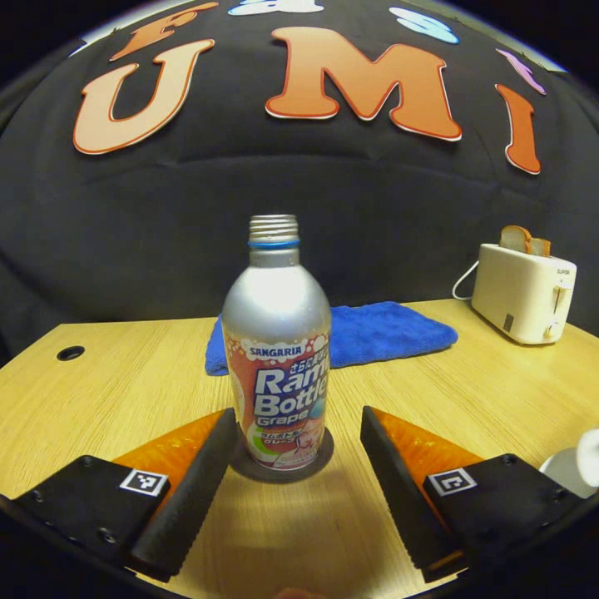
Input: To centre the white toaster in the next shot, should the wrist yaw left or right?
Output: right
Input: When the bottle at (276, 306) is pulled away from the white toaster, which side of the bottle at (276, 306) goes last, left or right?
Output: right
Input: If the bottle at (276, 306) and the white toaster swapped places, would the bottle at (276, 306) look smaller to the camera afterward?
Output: yes
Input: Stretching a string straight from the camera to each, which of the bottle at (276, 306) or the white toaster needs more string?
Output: the white toaster
